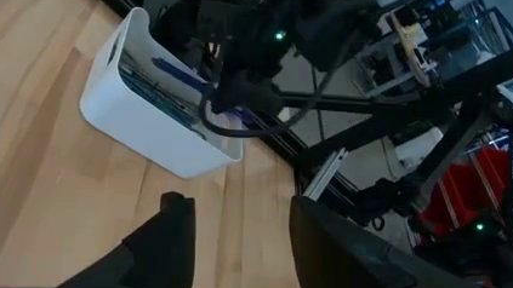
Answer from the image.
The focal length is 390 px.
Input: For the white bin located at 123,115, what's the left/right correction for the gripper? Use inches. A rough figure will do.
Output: Left: 4 inches.
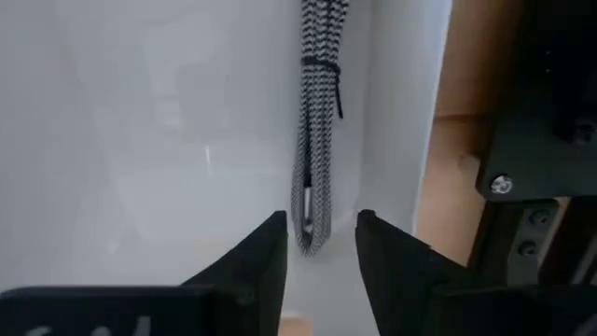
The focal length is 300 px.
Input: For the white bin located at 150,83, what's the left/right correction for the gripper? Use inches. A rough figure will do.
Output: Left: 3 inches.
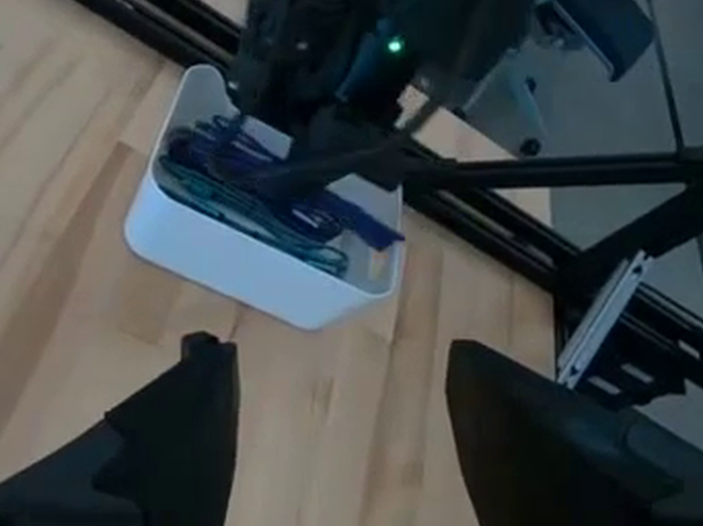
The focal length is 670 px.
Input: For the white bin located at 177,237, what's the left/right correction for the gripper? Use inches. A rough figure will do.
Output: Left: 4 inches.
